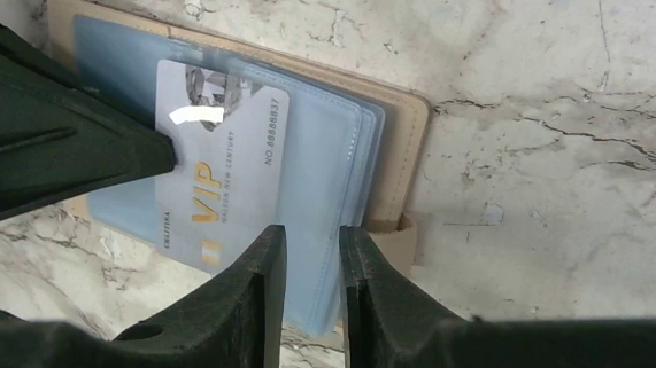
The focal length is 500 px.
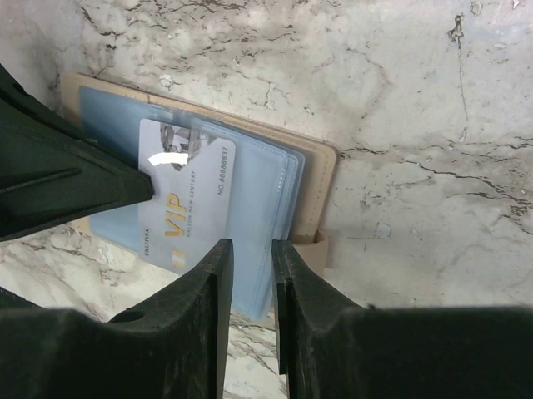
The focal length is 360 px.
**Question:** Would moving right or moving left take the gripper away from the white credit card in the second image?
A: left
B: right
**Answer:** B

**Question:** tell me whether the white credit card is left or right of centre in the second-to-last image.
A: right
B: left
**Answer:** B

